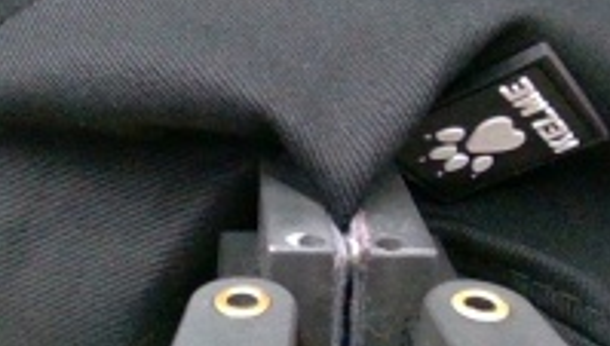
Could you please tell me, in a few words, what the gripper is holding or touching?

A fold of black fabric

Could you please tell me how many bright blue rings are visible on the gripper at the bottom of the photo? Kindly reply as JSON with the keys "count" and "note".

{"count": 0, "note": "The gripper has two visible rings, but they are gold-coloured rather than bright blue."}

So how far is the paw-print label at pixel <501, 136> from the spot at pixel <295, 7>? (Unit: cm)

3.4

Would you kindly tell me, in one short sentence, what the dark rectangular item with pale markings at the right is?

It is a KELME brand label with a paw-print logo.

